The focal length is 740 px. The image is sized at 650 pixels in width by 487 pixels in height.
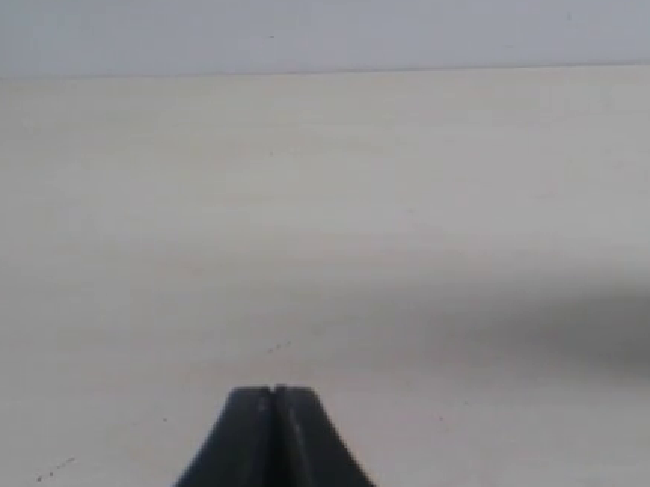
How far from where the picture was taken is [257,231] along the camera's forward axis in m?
0.454

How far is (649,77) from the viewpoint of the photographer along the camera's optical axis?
2.091 feet

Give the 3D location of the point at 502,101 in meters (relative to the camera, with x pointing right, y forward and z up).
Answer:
(0.141, 0.604, 0.113)

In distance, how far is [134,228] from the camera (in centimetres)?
45.6

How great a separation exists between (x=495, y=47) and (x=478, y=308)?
0.321 metres

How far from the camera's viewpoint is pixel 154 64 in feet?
2.089

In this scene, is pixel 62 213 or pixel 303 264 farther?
pixel 62 213

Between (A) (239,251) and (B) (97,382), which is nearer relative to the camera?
(B) (97,382)

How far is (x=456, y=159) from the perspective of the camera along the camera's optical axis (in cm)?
53.0

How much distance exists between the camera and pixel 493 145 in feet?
1.786

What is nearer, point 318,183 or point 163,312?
point 163,312

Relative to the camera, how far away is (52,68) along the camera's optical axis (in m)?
0.635

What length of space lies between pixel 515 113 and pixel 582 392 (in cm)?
28.9

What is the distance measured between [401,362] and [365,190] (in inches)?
6.25

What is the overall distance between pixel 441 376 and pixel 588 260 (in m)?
0.133

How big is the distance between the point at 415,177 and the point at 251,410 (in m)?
0.416

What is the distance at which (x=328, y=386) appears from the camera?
352 millimetres

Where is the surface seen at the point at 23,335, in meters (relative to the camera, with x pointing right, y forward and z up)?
(-0.157, 0.377, -0.048)

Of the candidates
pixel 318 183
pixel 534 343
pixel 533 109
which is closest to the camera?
pixel 534 343

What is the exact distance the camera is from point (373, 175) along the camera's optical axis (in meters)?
0.510

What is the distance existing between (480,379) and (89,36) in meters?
0.448

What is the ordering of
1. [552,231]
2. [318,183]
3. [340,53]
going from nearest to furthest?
1. [552,231]
2. [318,183]
3. [340,53]

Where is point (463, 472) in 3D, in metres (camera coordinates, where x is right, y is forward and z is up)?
(0.057, 0.315, -0.095)
